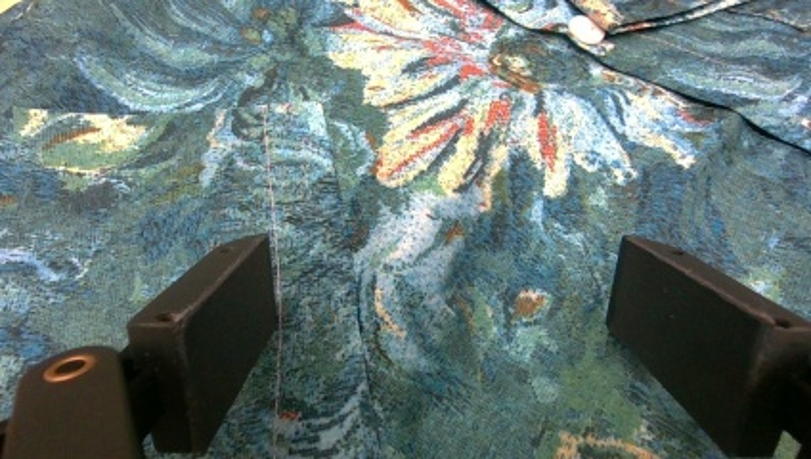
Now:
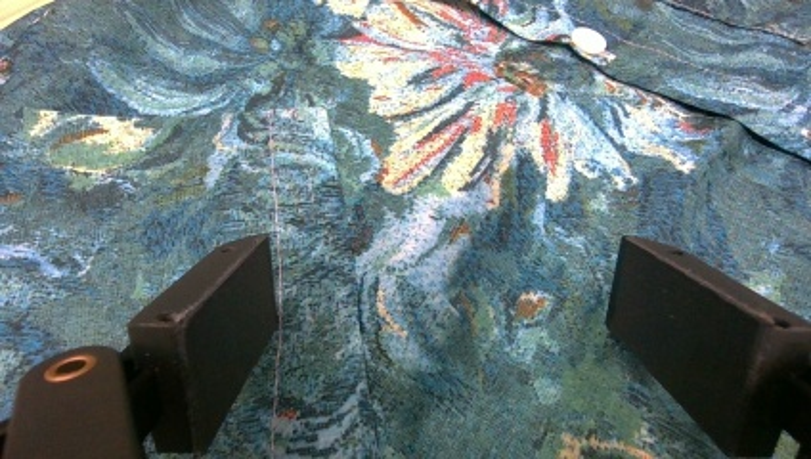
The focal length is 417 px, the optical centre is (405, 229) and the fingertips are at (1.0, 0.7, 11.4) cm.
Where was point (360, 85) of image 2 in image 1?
[354, 75]
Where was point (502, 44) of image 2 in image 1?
[498, 32]
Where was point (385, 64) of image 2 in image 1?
[378, 52]
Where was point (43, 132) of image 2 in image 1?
[33, 132]
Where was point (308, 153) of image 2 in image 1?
[304, 150]
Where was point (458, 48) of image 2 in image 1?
[452, 37]
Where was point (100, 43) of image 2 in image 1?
[86, 37]
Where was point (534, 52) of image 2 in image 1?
[530, 43]
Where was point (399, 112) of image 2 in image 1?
[393, 101]
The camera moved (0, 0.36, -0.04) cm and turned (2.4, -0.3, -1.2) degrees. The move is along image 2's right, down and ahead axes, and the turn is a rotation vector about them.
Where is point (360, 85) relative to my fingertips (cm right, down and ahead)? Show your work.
In image 1: (354, 75)
Lens distortion: small
Corrected for the turn = (354, 75) rotated by (-2.4, 0.3, 1.2) degrees = (360, 94)
Shift in y = 94 − 85 = 9 px, too small to triangulate
Depth ≈ 13.8 cm
Right of the camera = (x − centre x) × depth / focal length = (360 − 405) × 13.8 / 417 = -1.5 cm
Down from the camera = (y − centre y) × depth / focal length = (85 − 229) × 13.8 / 417 = -4.8 cm
From the fingertips = (right, down, depth) − fingertips = (-1.5, -4.8, 13.8) − (1.0, 0.7, 11.4) = (-2.5, -5.5, 2.4) cm
Would closing now pinch that exact spot? no
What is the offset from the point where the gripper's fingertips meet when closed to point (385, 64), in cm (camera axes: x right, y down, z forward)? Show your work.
In image 1: (378, 52)
Lens distortion: small
Corrected for the turn = (378, 52) rotated by (-2.4, 0.3, 1.2) degrees = (384, 72)
Shift in y = 72 − 64 = 8 px, too small to triangulate
Depth ≈ 14.3 cm
Right of the camera = (x − centre x) × depth / focal length = (385 − 405) × 14.3 / 417 = -0.7 cm
Down from the camera = (y − centre y) × depth / focal length = (64 − 229) × 14.3 / 417 = -5.7 cm
From the fingertips = (right, down, depth) − fingertips = (-0.7, -5.7, 14.3) − (1.0, 0.7, 11.4) = (-1.7, -6.4, 2.9) cm
Would closing now pinch that exact spot? no
